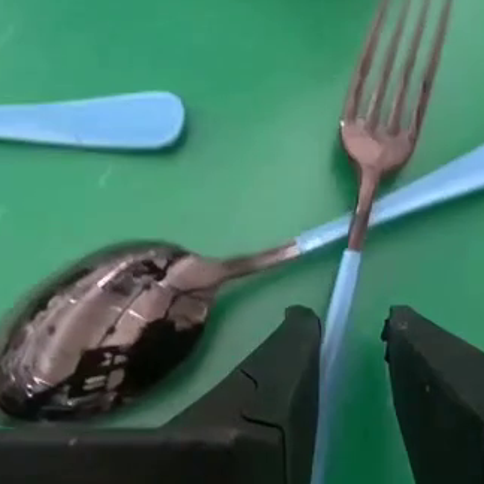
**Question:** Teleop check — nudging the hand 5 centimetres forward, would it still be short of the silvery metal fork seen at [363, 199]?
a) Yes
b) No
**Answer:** b) No

